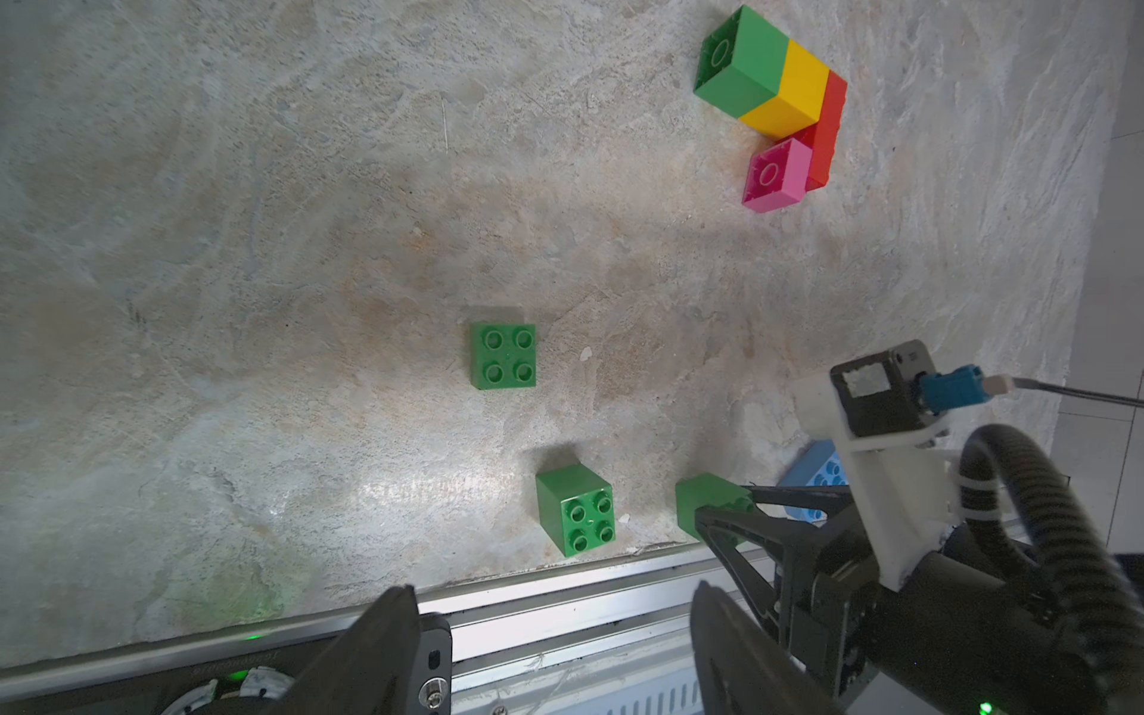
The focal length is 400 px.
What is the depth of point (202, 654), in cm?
18.2
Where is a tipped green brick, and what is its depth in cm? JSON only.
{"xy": [576, 516], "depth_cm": 21.3}
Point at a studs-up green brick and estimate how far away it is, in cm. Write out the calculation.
Location: (503, 355)
Edge pixels: (471, 356), (536, 356)
Size in the image = 536 - 471 = 65 px
Actual size ~ 3.4 cm
Distance = focal length * actual size / size in the image = 400 * 3.4 / 65 = 20.9 cm
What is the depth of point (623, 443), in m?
0.26
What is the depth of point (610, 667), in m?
0.28
